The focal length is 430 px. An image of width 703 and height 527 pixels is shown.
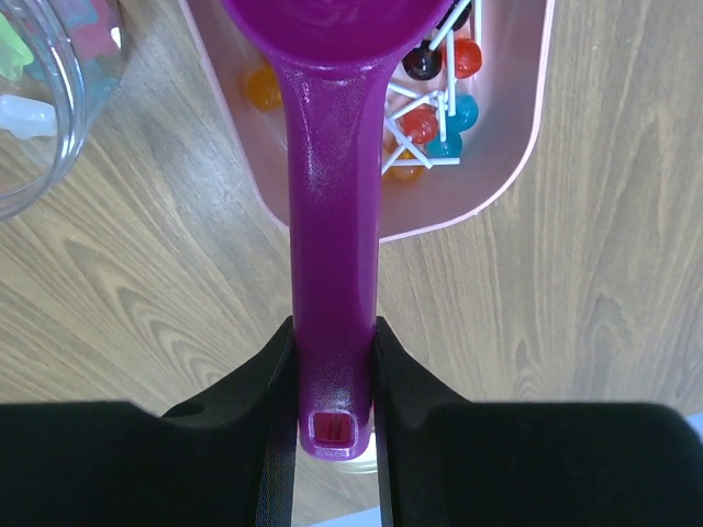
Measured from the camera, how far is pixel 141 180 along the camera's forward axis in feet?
0.60

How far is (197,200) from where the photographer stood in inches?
7.68

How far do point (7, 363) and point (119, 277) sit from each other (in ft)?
0.33

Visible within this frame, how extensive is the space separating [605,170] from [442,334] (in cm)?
14.4

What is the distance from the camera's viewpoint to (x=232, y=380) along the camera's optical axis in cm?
9.2

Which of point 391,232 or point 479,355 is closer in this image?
point 391,232

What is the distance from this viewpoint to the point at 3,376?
0.26 meters

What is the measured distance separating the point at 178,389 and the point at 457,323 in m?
0.20

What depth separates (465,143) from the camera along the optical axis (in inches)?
7.33

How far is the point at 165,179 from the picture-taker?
186 millimetres

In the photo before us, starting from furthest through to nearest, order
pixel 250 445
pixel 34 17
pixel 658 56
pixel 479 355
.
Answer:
pixel 479 355, pixel 658 56, pixel 34 17, pixel 250 445

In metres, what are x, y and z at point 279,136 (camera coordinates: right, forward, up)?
(-0.031, 0.178, 0.053)

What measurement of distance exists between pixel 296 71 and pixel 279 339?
0.225 ft

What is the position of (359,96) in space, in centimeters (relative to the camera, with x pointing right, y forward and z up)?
(0.1, 10.0, 3.9)

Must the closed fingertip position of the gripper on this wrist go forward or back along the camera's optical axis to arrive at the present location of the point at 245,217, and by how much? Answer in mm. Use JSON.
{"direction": "forward", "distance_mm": 57}

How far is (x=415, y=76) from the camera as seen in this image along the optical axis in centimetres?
15.8

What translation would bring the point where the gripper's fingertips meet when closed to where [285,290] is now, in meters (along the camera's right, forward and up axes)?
(-0.033, 0.096, 0.006)

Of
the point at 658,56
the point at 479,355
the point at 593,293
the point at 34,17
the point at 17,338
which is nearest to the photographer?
the point at 34,17

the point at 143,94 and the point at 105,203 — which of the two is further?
the point at 105,203

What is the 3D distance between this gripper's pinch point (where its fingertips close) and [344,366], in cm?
3.1

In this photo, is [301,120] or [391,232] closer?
[301,120]

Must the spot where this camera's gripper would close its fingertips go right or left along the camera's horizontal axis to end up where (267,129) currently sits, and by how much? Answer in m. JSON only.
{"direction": "left", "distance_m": 0.029}

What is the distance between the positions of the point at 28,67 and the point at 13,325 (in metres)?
0.15

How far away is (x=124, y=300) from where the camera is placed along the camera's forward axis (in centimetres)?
23.0

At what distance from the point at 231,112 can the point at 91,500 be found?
0.12m

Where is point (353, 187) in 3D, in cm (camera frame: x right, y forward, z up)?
(0.0, 10.6, 1.9)

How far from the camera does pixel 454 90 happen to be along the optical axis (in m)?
0.17
